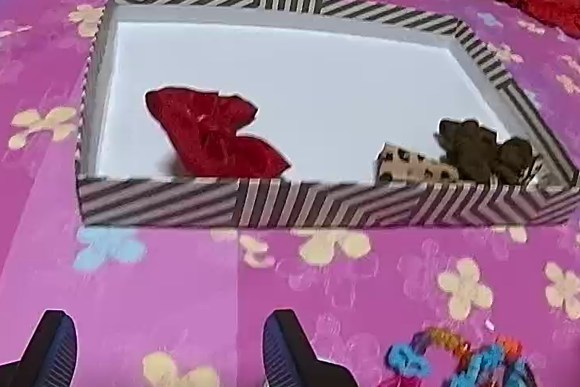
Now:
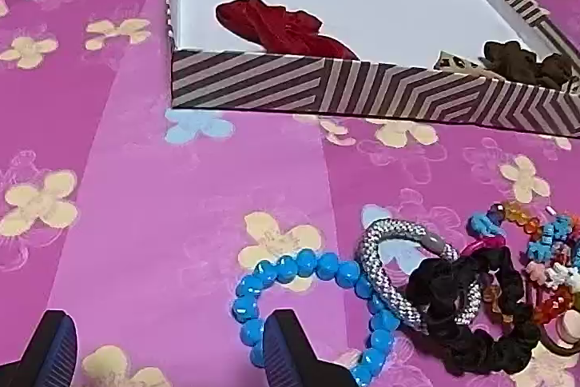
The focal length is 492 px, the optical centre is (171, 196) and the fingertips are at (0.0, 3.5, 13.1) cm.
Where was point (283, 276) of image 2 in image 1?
out of view
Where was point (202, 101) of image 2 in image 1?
[113, 221]
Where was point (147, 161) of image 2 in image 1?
[54, 291]
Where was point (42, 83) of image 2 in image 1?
out of view
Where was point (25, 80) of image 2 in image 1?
out of view
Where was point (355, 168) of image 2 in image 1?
[269, 296]
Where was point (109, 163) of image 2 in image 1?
[16, 293]
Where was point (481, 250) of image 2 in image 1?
out of view
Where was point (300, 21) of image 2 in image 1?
[232, 110]
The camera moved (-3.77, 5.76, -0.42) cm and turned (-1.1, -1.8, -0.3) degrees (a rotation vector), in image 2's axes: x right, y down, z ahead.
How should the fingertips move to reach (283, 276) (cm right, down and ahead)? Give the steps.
In image 1: out of view, so can't triangulate
Estimated depth ~ 18.8 cm
Right of the camera = (x - centre x) * depth / focal length = (283 - 171) * 18.8 / 492 = 4.3 cm
Down from the camera = (y - centre y) * depth / focal length = (276 - 196) * 18.8 / 492 = 3.1 cm
Offset = (right, down, depth) - fingertips = (4.3, 3.1, 18.8) - (0.0, 3.5, 13.1) = (4.3, -0.4, 5.7) cm
Is that point where the fingertips would close? no
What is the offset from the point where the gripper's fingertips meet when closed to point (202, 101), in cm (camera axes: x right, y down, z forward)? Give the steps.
In image 1: (113, 221)
Lens distortion: small
Corrected for the turn = (113, 221) rotated by (1.1, 1.8, 0.3) degrees = (129, 211)
Shift in y = 211 - 101 = 110 px
Pixels from centre = 211 - 196 = 15 px
Depth = (focal length * move down - pixels from centre * move ahead) / shift = (492 * 5.76 - 15 * (-0.42)) / 110 = (2833.92 - (-6.3)) / 110 = 2840.22 / 110 = 25.8 cm
Right of the camera = (x - centre x) * depth / focal length = (202 - 171) * 25.8 / 492 = 1.6 cm
Down from the camera = (y - centre y) * depth / focal length = (101 - 196) * 25.8 / 492 = -5.0 cm
Offset = (right, down, depth) - fingertips = (1.6, -5.0, 25.8) - (0.0, 3.5, 13.1) = (1.6, -8.5, 12.7) cm
Is that point where the fingertips would close? no
